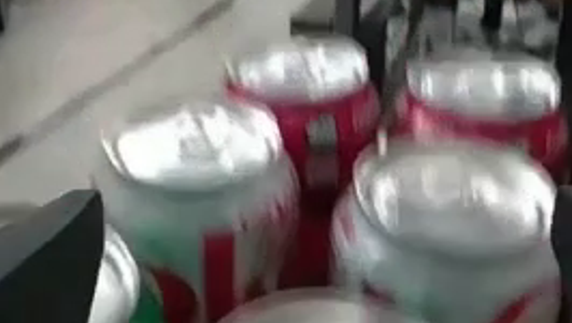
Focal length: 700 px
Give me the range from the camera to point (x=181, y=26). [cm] 355.9 centimetres
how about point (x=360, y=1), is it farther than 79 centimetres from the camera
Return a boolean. True
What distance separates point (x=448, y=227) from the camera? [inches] 7.1 inches
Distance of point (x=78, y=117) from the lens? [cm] 268.3 centimetres
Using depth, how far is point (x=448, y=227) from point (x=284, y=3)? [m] 3.844 metres
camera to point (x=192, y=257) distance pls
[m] 0.199 metres
